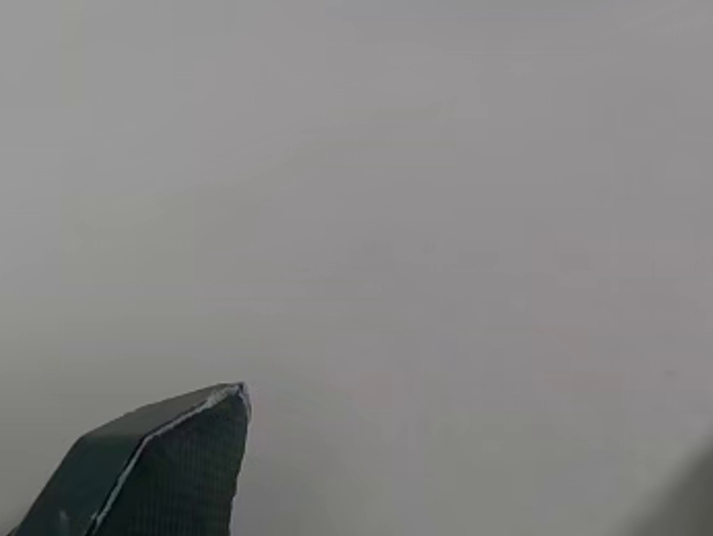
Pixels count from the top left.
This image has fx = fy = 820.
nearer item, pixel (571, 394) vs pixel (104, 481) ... pixel (104, 481)
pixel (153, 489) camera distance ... 0.07 m
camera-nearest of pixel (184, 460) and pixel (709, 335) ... pixel (184, 460)
